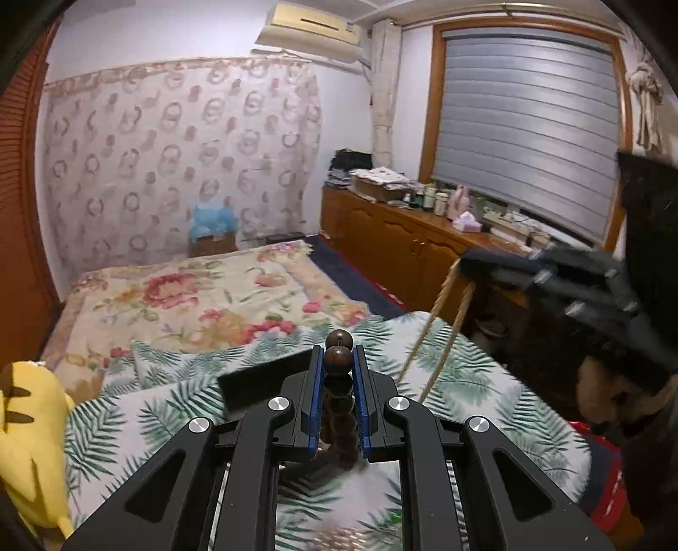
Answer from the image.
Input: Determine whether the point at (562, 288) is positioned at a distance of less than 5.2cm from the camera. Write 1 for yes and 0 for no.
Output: 0
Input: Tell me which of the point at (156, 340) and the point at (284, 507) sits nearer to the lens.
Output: point at (284, 507)
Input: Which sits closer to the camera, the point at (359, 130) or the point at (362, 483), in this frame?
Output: point at (362, 483)
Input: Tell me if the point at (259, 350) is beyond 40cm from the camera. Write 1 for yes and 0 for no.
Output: 1
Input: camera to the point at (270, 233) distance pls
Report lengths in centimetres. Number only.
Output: 211.2
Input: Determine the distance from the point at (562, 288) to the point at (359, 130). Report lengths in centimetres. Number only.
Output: 246.3
